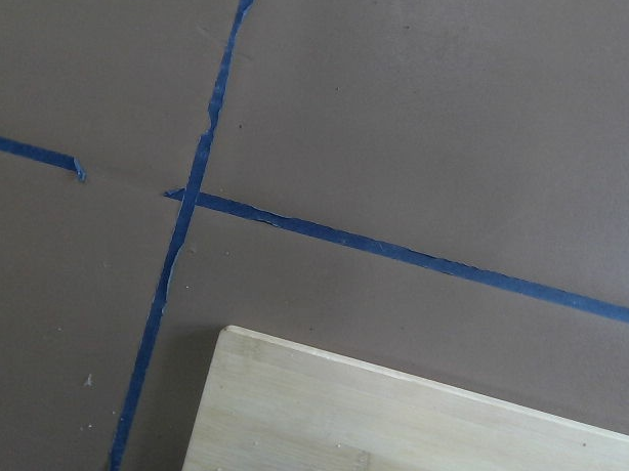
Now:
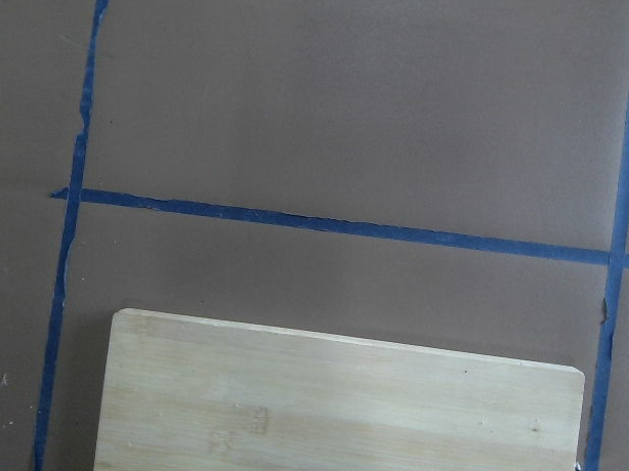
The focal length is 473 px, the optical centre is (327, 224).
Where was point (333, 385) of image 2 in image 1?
[443, 439]
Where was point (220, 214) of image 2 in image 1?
[342, 240]
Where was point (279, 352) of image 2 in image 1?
[390, 397]
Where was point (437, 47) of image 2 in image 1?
[596, 100]
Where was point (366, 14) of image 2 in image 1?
[525, 54]
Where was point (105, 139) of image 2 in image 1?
[231, 144]
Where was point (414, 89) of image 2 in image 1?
[565, 140]
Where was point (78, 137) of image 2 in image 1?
[202, 138]
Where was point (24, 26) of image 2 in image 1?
[160, 10]
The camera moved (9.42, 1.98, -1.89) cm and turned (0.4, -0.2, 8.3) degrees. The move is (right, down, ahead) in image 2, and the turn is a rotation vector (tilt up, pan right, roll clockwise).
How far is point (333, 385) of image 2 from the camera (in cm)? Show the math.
Match in image 1: (443, 439)
Lens distortion: small
Without the rotation = (443, 439) rotated by (-0.4, 0.2, -8.3) degrees = (475, 424)
Shift in x = 475 - 333 = 142 px
Pixels from centre = 475 - 327 = 148 px
Depth = (focal length × move right - pixels from centre × move ahead) / shift = (473 × 9.42 - 148 × (-1.89)) / 142 = (4455.66 - (-279.72)) / 142 = 4735.38 / 142 = 33.3 cm
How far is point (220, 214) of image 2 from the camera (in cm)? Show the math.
Match in image 1: (342, 240)
Lens distortion: small
Without the rotation = (342, 240) rotated by (-0.4, 0.2, -8.3) degrees = (346, 241)
Shift in x = 346 - 220 = 126 px
Pixels from centre = 346 - 327 = 19 px
Depth = (focal length × move right - pixels from centre × move ahead) / shift = (473 × 9.42 - 19 × (-1.89)) / 126 = (4455.66 - (-35.91)) / 126 = 4491.57 / 126 = 35.6 cm
